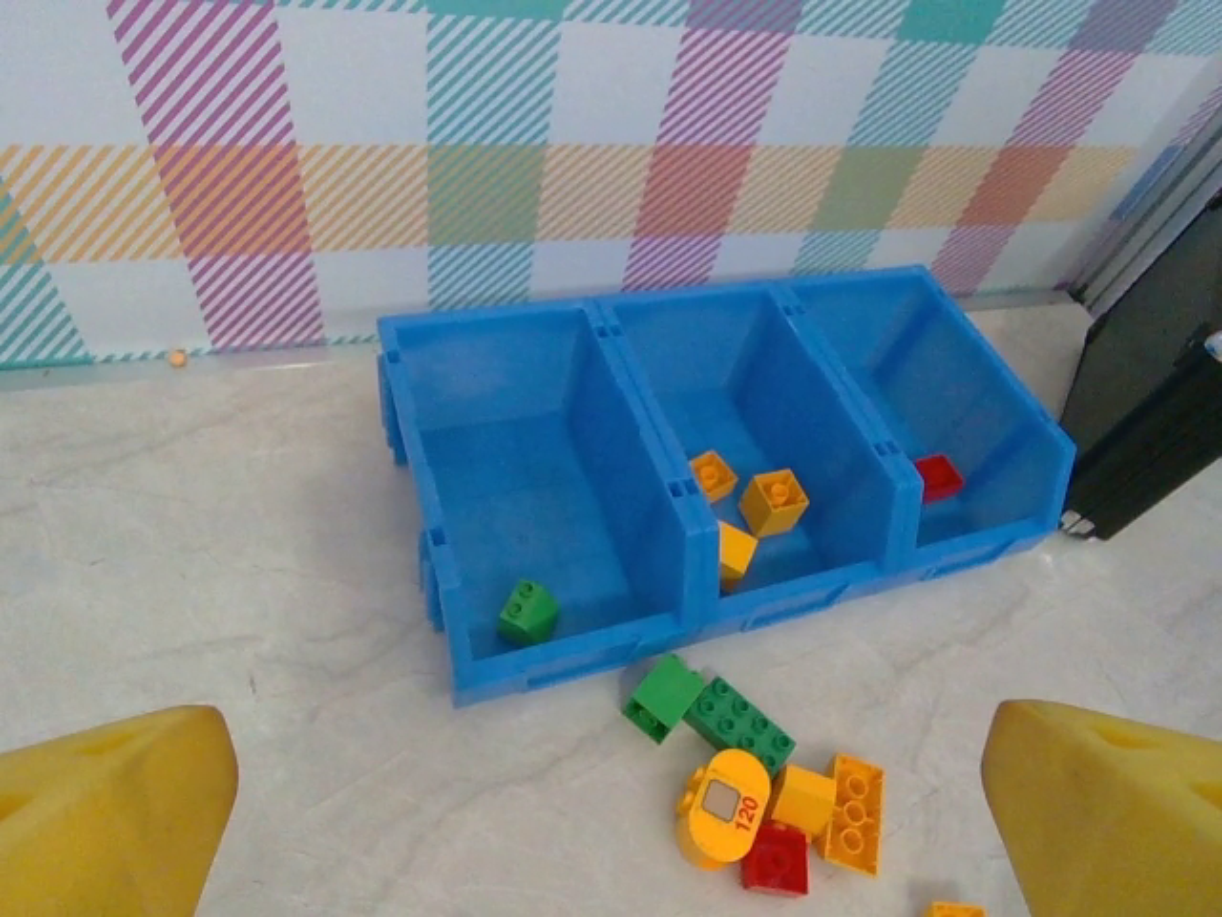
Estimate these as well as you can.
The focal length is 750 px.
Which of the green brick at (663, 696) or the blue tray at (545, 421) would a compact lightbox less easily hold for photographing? the blue tray
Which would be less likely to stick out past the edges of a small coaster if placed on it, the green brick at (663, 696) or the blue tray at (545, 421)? the green brick
